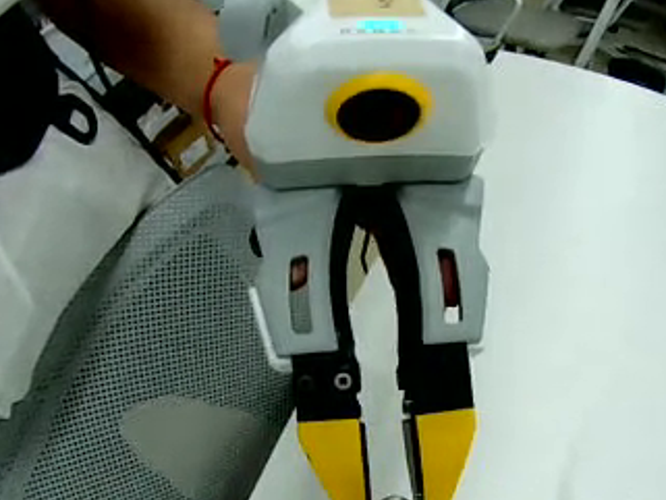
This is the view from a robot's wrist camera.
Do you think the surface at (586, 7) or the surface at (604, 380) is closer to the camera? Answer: the surface at (604, 380)
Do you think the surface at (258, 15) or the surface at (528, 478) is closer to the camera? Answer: the surface at (258, 15)
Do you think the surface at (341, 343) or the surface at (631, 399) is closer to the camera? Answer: the surface at (341, 343)
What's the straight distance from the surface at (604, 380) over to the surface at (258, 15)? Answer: about 12.8 inches
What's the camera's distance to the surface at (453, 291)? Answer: about 5.8 inches
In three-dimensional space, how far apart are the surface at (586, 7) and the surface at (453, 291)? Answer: about 90.4 inches
